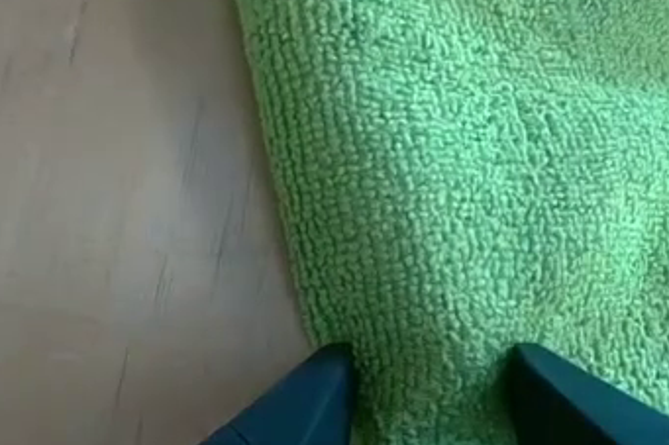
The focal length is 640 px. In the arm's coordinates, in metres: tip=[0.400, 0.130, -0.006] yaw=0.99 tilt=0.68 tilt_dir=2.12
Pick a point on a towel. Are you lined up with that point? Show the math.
Towel: pixel (589, 179)
Spot straight below the gripper: (431, 371)
Error right in the picture ≈ 0.034 m
Error up in the picture ≈ 0.039 m
Picture right, in the arm's axes = (cos(yaw), sin(yaw)) = (cos(0.99), sin(0.99)) = (0.549, 0.836)
Picture up, in the arm's axes = (-sin(yaw), cos(yaw)) = (-0.836, 0.549)
Move = error right × picture right + error up × picture up = 0.034 × (0.549, 0.836) + 0.039 × (-0.836, 0.549) = (-0.014, 0.050) m
New position = tip + move = (0.400, 0.130) + (-0.014, 0.050) = (0.386, 0.180) m
Distance to move = √((-0.014)² + 0.050²) = 0.052 m
Lined up (within 0.02 m)? 0.052 ≥ 0.02, so no
